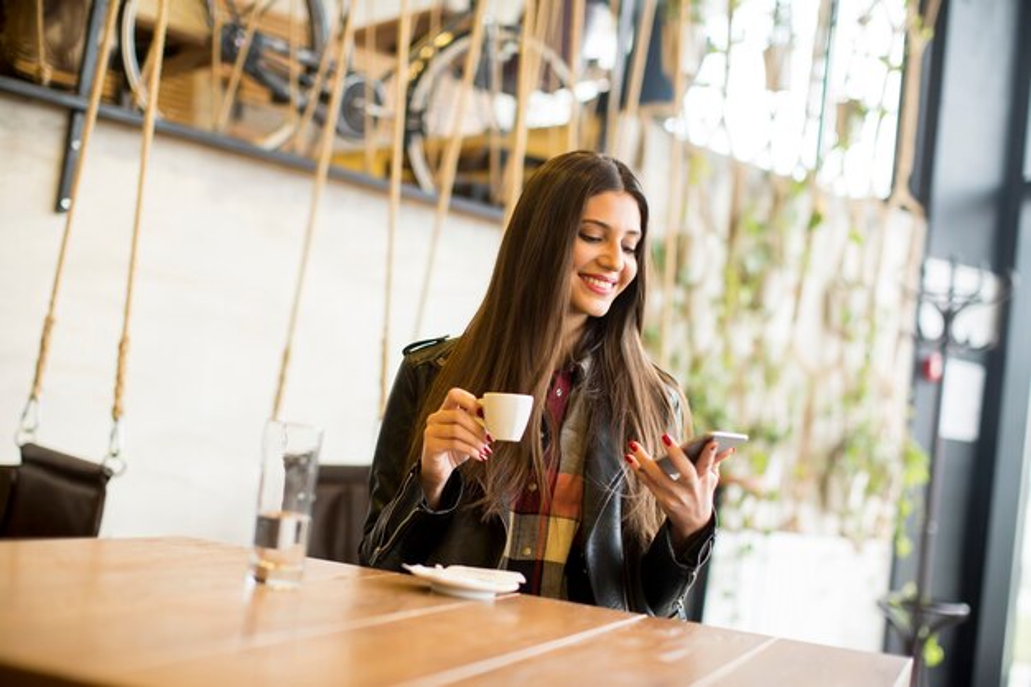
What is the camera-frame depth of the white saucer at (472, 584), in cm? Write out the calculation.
Opposite edges: (404, 569), (526, 581)
True span across the view ≈ 14.6 cm
Span in pixels = √((526 - 404)² + (581 - 569)²) = 123 px
Focal length ≈ 1230 px
Depth = focal length · true span / span in pixels = 1230 · 14.6 / 123 = 146.0 cm
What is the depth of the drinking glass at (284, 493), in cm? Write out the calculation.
Opposite edges: (294, 423), (274, 585)
True span across the view ≈ 17.2 cm
Span in pixels = √((294 - 274)² + (585 - 423)²) = 163 px
Depth = focal length · true span / span in pixels = 1230 · 17.2 / 163 = 129.8 cm
